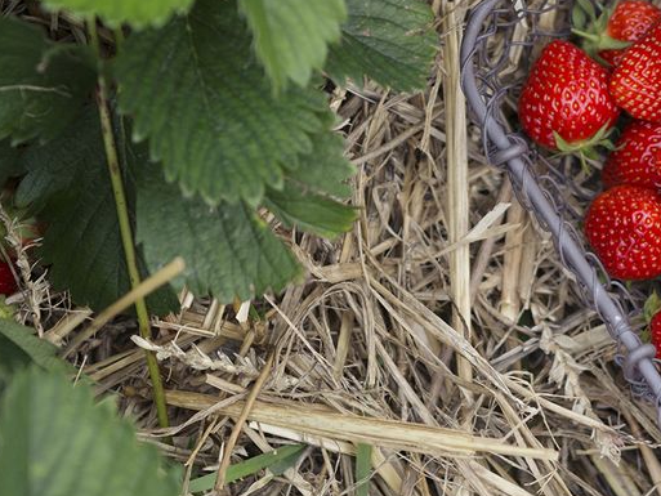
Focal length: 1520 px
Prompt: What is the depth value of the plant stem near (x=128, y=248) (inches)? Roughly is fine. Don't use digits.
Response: fifteen inches

